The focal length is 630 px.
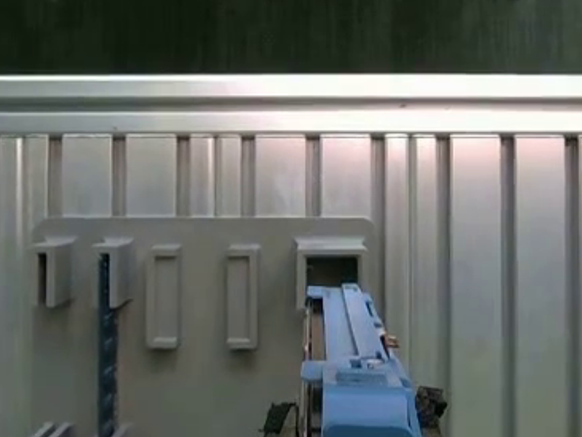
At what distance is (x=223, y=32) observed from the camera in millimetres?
1186

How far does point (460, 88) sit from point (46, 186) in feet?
0.851

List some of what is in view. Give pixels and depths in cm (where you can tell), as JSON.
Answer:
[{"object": "disk", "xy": [349, 358]}, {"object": "holder plate", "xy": [204, 415], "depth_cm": 38.5}]

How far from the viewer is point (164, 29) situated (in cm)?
119.0

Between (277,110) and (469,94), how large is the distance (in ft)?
0.387

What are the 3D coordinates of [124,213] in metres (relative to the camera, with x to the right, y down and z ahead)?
(-0.101, -0.003, 0.389)

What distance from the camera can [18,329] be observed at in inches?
15.49

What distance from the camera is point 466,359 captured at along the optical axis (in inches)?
15.28

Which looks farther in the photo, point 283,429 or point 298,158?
point 298,158

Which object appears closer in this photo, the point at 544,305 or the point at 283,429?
the point at 283,429

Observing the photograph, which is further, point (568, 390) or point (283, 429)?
point (568, 390)

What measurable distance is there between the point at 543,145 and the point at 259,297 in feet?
0.641

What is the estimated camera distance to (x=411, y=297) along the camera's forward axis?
38.7 centimetres

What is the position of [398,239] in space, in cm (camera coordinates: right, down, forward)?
(6.5, 1.2, 38.4)

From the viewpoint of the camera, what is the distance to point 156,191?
1.266 feet

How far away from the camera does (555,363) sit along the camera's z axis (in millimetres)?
387

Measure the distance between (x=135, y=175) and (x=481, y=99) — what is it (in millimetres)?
216

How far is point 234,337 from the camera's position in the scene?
0.374 meters
